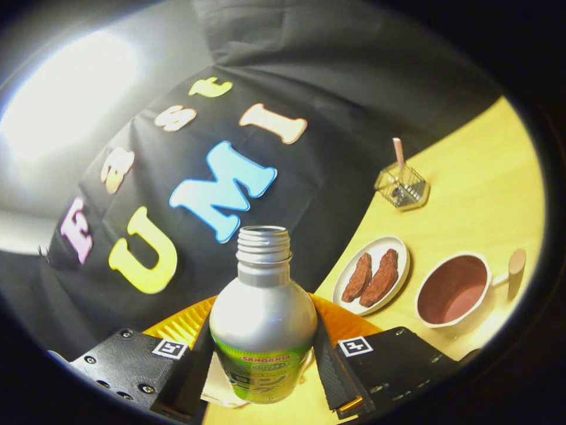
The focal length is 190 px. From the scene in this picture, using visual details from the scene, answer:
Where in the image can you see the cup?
(454, 289)

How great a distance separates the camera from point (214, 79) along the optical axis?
2.773 feet

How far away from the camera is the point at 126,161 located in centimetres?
65.3

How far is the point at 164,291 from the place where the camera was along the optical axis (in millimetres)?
541

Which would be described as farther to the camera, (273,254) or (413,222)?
(413,222)

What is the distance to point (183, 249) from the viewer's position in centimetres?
58.3

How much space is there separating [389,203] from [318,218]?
24.7 centimetres

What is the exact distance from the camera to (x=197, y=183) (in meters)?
0.642

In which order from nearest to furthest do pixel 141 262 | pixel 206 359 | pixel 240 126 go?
pixel 206 359 < pixel 141 262 < pixel 240 126

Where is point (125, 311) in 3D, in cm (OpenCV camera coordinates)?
(-64.7, 47.5, 49.3)

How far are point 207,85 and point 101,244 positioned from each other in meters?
1.118

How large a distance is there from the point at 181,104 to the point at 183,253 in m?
0.874

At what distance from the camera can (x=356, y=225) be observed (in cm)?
65.9

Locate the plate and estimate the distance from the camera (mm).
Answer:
[346, 278], 399 mm

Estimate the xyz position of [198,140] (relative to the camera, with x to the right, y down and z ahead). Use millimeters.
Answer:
(-341, -348, 700)

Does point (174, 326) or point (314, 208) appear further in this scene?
point (314, 208)

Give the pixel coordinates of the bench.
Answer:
(476, 170)

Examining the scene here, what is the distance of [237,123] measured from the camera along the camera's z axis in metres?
0.742

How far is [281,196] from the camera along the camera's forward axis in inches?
25.99

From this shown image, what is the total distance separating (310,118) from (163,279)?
0.967m

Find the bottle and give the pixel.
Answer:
[263,319]
